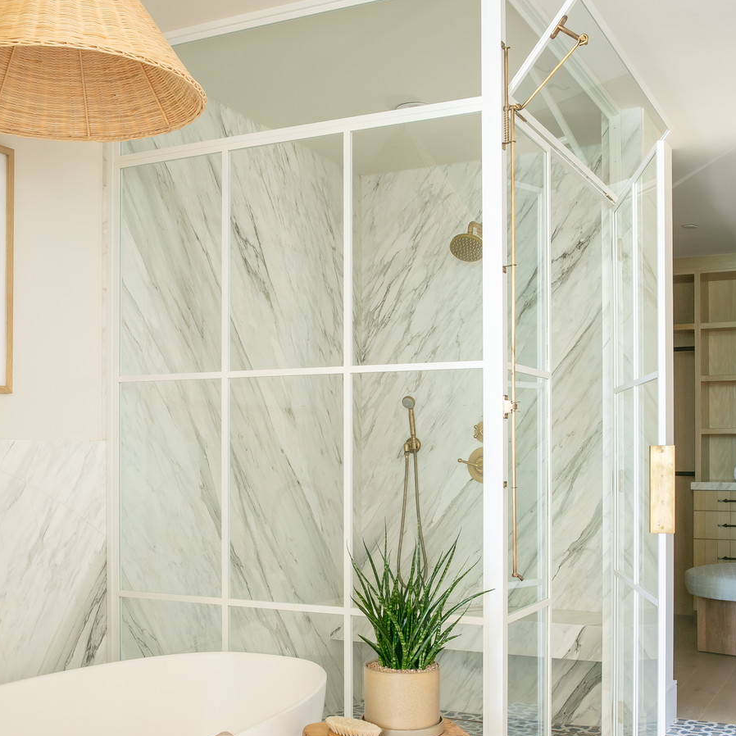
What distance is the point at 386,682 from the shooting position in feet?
7.08

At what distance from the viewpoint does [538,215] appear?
286 cm

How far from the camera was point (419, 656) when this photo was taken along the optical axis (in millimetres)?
2223

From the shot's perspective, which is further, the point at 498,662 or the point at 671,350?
the point at 671,350

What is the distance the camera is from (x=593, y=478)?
351cm

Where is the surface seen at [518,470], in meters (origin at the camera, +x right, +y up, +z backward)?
(0.44, -0.30, -2.67)

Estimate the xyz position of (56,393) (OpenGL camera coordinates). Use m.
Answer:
(-1.00, -0.08, -2.94)

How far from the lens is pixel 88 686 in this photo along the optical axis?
2528 millimetres

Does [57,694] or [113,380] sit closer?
[57,694]

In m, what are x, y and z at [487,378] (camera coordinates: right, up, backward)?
(0.33, -0.03, -2.58)

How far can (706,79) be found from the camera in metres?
3.60

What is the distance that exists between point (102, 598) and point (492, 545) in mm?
1379

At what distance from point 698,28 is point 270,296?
173 cm

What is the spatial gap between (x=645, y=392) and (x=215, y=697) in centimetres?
167

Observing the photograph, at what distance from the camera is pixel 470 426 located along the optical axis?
8.55 ft

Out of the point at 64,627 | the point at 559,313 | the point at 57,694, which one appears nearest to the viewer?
the point at 57,694

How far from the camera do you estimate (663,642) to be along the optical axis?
115 inches

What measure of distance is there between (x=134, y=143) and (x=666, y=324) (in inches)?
81.0

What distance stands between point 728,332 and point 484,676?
5233mm

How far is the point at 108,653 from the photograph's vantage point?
3.09 m

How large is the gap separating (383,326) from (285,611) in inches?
36.6

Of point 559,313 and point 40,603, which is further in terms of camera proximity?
point 559,313

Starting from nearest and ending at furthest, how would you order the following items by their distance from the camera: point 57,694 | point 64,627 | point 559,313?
point 57,694
point 64,627
point 559,313
